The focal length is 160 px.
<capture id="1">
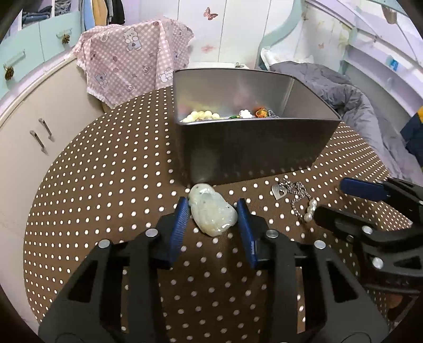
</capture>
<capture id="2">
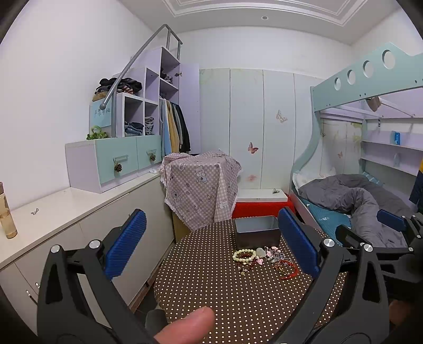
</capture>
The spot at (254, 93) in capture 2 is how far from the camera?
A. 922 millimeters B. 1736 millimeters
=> B.
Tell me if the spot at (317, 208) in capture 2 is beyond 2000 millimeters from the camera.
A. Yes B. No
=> B.
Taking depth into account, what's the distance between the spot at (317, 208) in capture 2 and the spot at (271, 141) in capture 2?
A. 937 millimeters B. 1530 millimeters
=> A.
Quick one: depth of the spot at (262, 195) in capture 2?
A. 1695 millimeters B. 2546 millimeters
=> A.
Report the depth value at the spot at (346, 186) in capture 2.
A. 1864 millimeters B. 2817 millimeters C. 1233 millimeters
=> C.
